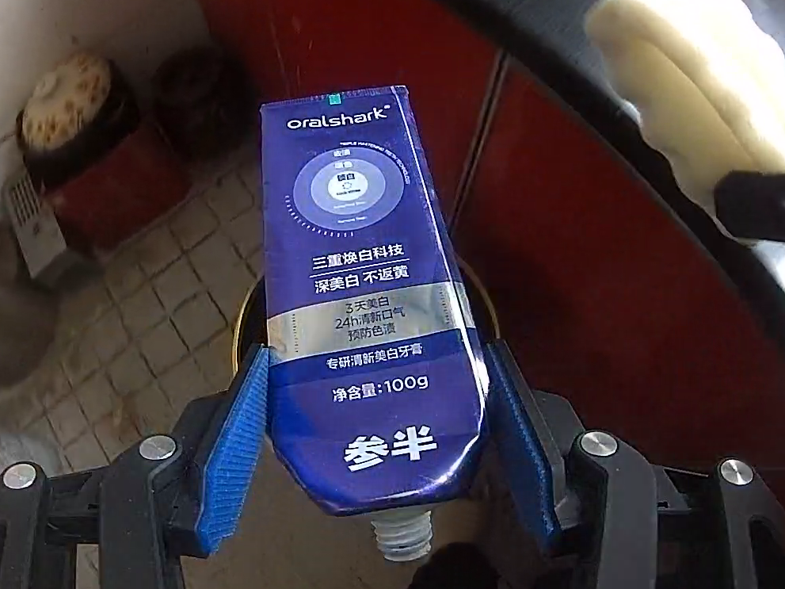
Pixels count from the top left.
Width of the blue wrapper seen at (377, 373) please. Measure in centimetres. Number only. 5.1
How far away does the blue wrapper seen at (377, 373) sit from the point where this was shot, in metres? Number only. 0.109
